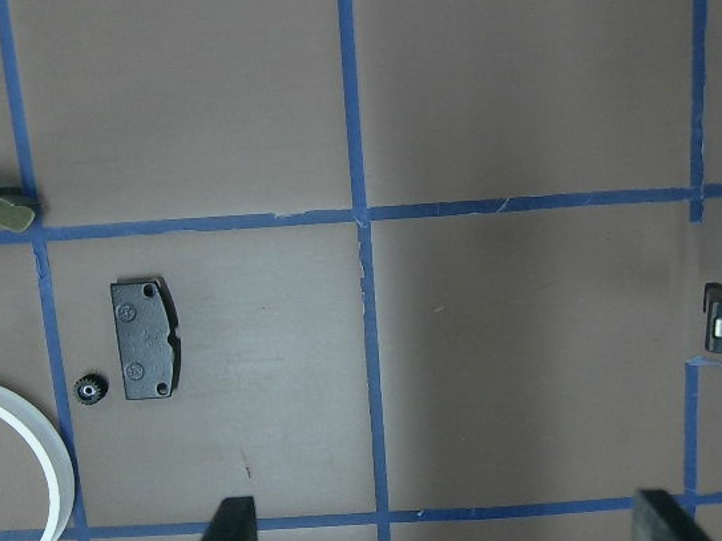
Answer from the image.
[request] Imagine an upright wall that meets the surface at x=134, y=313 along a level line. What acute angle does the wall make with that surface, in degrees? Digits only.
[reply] 89
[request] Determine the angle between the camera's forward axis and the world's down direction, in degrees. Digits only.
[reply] 9
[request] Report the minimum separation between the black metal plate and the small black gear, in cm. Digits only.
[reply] 1.7
